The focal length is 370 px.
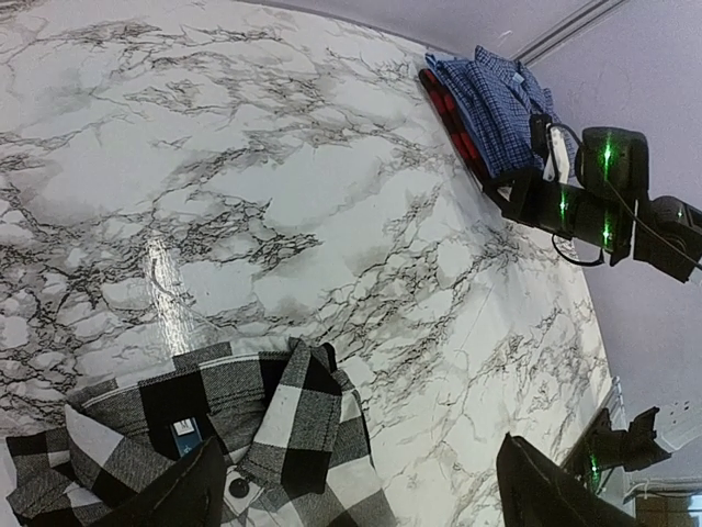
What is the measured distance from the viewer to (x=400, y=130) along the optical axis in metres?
0.432

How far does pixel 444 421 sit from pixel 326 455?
0.169 metres

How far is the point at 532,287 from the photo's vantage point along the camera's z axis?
50.2cm

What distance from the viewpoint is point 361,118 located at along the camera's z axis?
399 mm

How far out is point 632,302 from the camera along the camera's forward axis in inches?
23.74

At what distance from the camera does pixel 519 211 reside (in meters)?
0.386

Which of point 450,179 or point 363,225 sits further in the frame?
point 450,179

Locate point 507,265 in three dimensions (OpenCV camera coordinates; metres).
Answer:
(0.204, -0.008, 0.479)

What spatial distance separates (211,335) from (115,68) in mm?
254

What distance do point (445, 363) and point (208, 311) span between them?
237 millimetres

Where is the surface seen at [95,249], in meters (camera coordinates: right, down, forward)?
(-0.184, -0.015, 0.216)

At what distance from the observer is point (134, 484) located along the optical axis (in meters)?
0.155

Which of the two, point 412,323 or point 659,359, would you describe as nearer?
point 412,323

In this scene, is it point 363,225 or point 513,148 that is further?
point 513,148

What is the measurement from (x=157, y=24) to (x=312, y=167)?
23.0 centimetres

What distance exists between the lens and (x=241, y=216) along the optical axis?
0.943 ft

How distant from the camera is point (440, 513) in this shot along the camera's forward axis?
309 millimetres

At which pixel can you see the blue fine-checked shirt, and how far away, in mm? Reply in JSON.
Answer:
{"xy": [499, 92], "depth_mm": 440}
